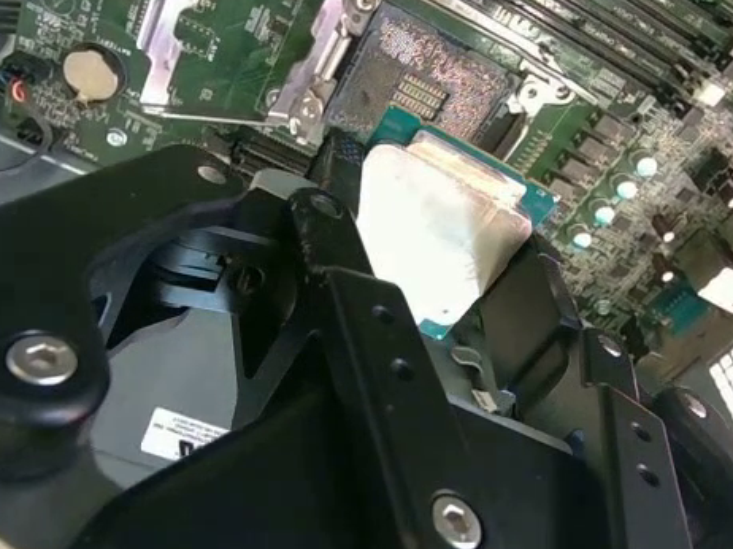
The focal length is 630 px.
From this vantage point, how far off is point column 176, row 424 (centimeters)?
20.1 cm
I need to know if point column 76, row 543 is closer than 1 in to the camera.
no
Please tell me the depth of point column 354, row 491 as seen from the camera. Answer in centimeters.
6.9 cm
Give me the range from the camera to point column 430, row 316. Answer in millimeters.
160 mm
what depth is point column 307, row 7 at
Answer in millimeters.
221 mm
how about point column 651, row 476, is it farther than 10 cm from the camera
no
